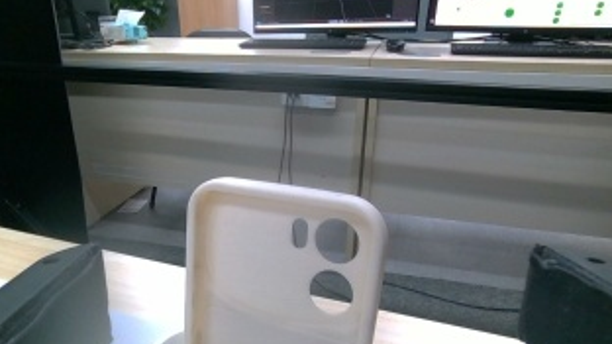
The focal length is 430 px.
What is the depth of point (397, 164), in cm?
133.7
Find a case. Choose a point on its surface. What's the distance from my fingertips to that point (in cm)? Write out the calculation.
Where the fingertips would meet: at (308, 253), depth ≈ 11.2 cm
Case: at (281, 327), depth ≈ 18.1 cm
Ahead = object depth − fingertip depth = 18.1 − 11.2 = 6.9 cm
Right of the fingertips ≈ -0.6 cm
Down from the fingertips ≈ 3.5 cm
Total distance = √(ahead² + right² + down²) = √(6.9² + (-0.6)² + 3.5²) = 7.8 cm
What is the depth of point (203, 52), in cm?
138.7
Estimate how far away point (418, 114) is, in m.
1.247
